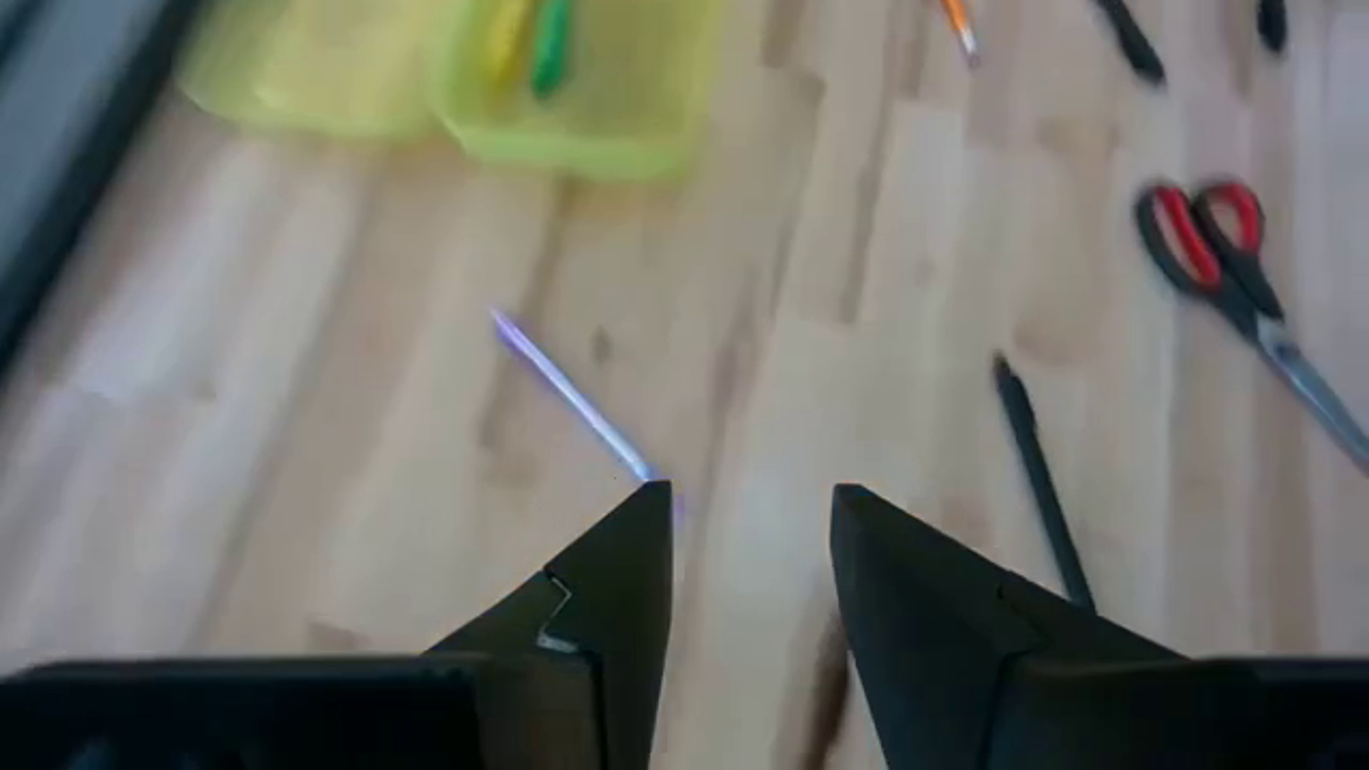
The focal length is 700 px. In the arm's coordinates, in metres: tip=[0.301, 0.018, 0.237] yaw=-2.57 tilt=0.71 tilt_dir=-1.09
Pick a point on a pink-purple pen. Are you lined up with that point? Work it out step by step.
Pink-purple pen: pixel (574, 396)
Going straight down, the gripper lands at: (679, 604)
Offset right in the picture ~ -0.053 m
Offset up in the picture ~ 0.101 m
Picture right, in the arm's axes = (cos(yaw), sin(yaw)) = (cos(-2.57), sin(-2.57)) = (-0.841, -0.541)
Picture up, in the arm's axes = (-sin(yaw), cos(yaw)) = (0.541, -0.841)
Move = offset right * picture right + offset up * picture up = -0.053 * (-0.841, -0.541) + 0.101 * (0.541, -0.841) = (0.099, -0.056) m
Goal = tip + move = (0.301, 0.018) + (0.099, -0.056) = (0.400, -0.038) m
Length of the move = sqrt(0.099**2 + (-0.056)**2) = 0.114 m
Lined up (within 0.02 m)? 0.114 >= 0.02, so no
